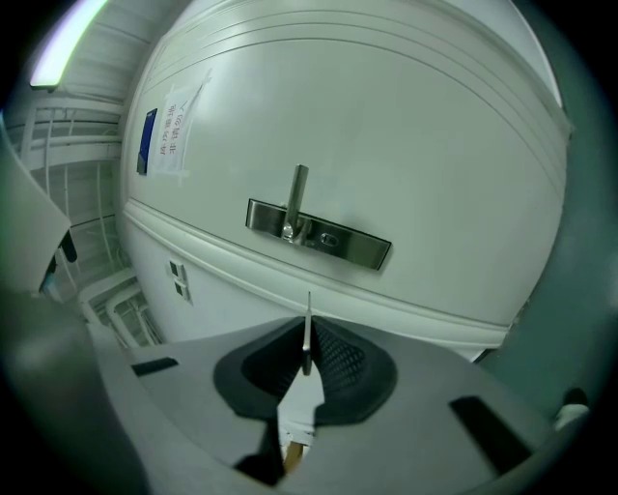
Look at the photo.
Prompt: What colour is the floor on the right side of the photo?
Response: The floor is a dull green or teal colour.

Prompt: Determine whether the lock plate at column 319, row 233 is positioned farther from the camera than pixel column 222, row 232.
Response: no

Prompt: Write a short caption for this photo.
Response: Gripper facing a door with a metal handle

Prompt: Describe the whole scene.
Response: A fisheye view, turned on its side, shows a pale door with a metal handle and a paper sign taped to it. A gripper with dark padded fingers is at the bottom of the frame. Wall switches, a bright ceiling light and white overhead pipes are on the left, and the floor is on the right.

